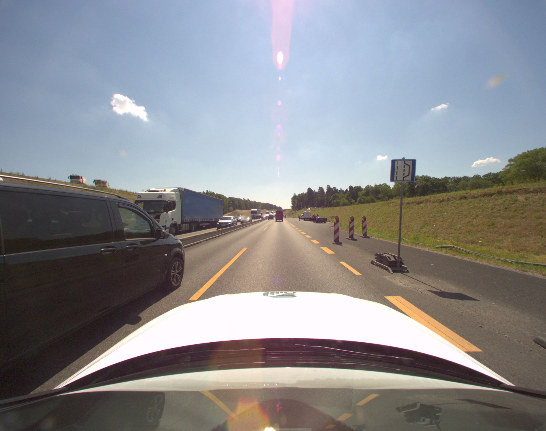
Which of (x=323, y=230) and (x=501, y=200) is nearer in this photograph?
(x=501, y=200)

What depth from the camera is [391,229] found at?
17.9 m

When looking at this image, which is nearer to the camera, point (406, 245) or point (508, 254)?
point (508, 254)

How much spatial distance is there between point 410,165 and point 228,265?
5.92 metres

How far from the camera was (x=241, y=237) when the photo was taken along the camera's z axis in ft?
49.1

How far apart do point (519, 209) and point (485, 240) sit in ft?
9.12

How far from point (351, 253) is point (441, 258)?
2945 mm

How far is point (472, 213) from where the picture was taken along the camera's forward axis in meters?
12.7

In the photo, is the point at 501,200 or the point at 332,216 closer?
the point at 501,200

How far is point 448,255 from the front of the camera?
7.86 m

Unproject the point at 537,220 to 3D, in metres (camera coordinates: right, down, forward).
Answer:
(11.56, 0.27, 9.06)

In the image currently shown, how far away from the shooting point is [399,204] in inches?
893

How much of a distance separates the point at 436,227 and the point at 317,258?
444 inches

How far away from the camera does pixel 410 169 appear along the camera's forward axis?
5395 millimetres

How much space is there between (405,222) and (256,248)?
14.3 m

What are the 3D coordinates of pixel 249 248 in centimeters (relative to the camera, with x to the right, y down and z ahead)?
(-131, 161, 988)

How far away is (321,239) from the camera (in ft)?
42.5

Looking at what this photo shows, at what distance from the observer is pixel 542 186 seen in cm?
1071

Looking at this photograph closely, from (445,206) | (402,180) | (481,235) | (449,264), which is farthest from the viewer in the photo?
(445,206)

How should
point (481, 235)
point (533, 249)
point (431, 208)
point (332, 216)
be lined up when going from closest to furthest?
point (533, 249), point (481, 235), point (431, 208), point (332, 216)

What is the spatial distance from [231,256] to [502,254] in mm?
10861

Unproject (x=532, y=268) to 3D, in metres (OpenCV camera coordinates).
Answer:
(7.59, 1.60, 6.07)

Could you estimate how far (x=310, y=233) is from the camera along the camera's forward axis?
57.4ft
